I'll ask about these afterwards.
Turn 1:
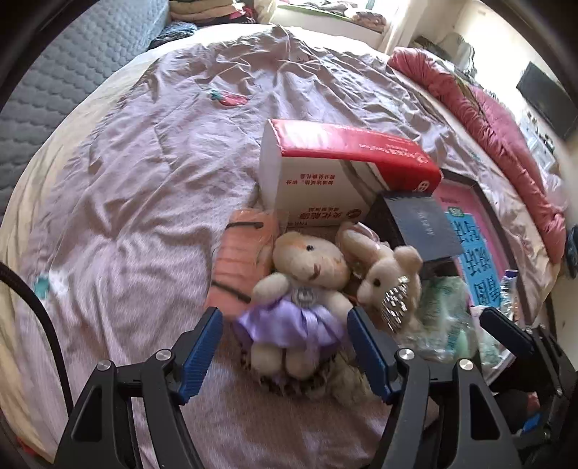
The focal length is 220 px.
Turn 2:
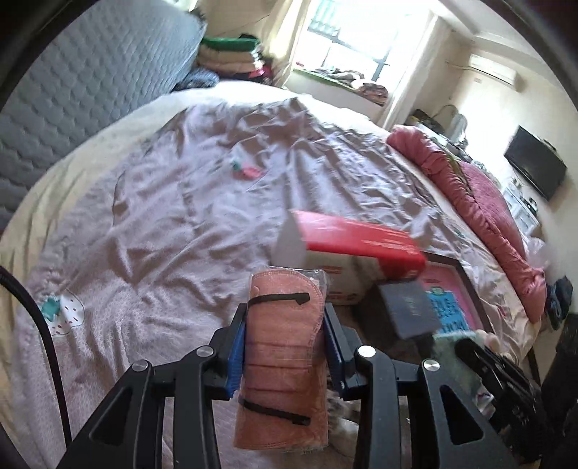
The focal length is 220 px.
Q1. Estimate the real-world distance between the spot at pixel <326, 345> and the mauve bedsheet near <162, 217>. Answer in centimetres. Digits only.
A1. 25.5

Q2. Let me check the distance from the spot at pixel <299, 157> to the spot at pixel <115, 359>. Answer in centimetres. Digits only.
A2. 50.4

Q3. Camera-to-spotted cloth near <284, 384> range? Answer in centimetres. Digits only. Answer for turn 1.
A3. 12.8

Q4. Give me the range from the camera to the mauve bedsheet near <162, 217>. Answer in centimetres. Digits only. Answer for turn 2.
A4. 25.4

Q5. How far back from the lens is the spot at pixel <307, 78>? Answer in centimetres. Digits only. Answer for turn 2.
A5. 214.6

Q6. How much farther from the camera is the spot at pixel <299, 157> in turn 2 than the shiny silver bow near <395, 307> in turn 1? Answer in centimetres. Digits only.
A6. 36.8

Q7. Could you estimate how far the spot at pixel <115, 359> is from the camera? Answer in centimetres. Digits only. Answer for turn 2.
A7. 12.9

